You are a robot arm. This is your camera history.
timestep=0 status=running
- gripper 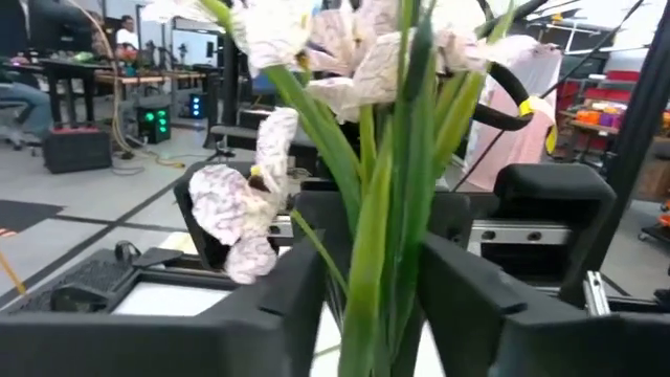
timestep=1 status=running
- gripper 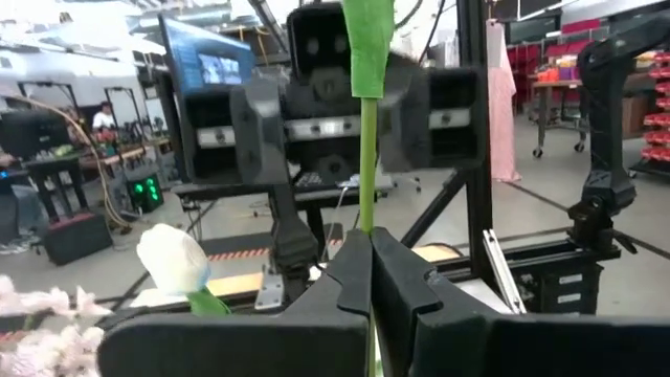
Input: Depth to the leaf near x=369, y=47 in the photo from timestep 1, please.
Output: 0.3 feet
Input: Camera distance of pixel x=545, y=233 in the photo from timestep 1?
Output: 8.7 feet
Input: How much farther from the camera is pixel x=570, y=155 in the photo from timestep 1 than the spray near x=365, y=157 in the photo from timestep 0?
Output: 14.7 feet
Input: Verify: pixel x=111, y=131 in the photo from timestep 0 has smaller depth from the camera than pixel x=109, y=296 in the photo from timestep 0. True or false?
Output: false
